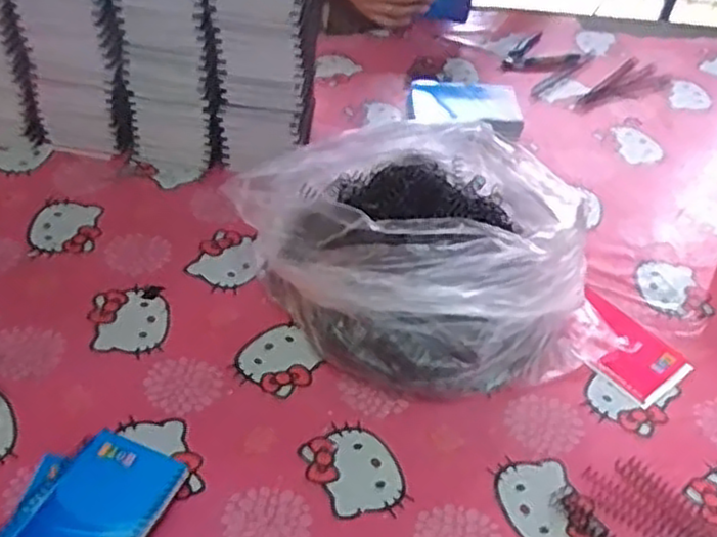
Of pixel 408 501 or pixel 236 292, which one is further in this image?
pixel 236 292

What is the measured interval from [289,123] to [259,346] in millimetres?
272

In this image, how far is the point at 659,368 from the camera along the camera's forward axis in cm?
73.2

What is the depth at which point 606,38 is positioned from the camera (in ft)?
3.987

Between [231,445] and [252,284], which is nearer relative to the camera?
[231,445]

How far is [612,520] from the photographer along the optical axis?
614mm

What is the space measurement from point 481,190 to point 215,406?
13.00 inches

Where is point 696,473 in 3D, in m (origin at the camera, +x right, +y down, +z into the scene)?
(0.282, 0.172, 0.654)

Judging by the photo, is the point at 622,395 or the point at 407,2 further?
the point at 407,2

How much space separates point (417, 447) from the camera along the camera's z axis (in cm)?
64.7

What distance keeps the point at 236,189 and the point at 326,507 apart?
291 mm

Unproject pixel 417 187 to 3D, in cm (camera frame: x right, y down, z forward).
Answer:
(5.2, -7.2, 69.6)

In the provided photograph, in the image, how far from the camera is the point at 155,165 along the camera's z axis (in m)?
0.893

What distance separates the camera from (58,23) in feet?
2.543

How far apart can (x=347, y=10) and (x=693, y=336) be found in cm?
73.6

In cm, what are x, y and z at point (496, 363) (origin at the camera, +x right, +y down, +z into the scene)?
(12.2, 8.4, 68.6)

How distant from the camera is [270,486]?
2.003 ft

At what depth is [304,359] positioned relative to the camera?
0.704 metres

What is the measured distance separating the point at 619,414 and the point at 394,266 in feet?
0.804

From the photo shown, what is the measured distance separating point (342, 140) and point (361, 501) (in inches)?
13.33

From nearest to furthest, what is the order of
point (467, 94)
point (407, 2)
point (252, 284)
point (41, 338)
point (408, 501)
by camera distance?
point (408, 501) → point (41, 338) → point (252, 284) → point (467, 94) → point (407, 2)

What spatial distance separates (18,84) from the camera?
0.829 meters

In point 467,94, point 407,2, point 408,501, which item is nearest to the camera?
point 408,501
